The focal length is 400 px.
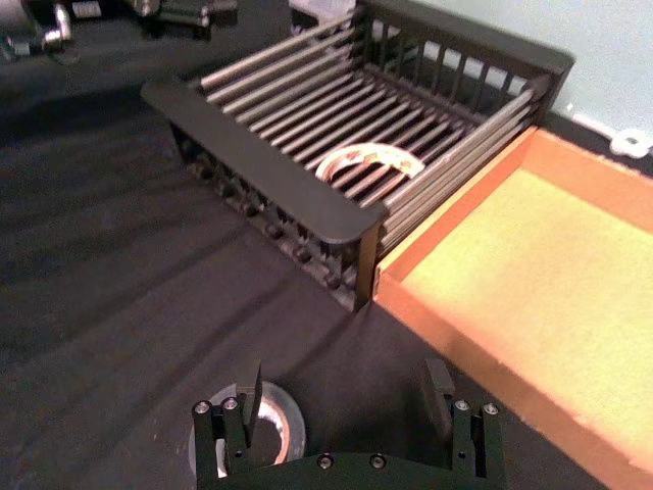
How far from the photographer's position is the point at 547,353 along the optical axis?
9.86 inches

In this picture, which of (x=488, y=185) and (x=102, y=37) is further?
(x=102, y=37)

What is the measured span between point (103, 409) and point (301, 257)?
155 mm

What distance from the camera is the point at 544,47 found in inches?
12.48

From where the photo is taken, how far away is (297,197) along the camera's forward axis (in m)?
0.221

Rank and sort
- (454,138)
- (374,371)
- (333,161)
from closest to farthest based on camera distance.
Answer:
(374,371)
(333,161)
(454,138)

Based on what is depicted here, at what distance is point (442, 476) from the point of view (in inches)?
4.56

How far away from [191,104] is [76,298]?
16.1cm

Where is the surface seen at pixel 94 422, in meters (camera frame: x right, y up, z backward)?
(-0.137, -0.100, -0.233)

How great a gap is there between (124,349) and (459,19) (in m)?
0.379

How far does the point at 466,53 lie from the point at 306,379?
0.298 m

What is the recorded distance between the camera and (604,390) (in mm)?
235

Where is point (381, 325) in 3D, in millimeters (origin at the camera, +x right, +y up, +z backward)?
(34, -49, -267)

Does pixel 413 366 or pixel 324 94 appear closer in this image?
pixel 413 366

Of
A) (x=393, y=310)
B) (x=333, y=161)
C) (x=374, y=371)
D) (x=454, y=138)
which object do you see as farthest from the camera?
(x=454, y=138)

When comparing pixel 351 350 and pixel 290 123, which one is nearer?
pixel 351 350

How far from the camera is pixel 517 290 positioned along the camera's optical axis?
0.279 m

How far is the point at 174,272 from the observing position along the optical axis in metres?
0.299

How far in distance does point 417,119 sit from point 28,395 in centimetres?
38.5

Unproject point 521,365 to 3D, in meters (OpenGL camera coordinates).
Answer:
(0.119, -0.071, -0.246)

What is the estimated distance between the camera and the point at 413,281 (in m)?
0.286

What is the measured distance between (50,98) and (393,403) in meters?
0.494

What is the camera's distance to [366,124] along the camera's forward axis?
1.304ft
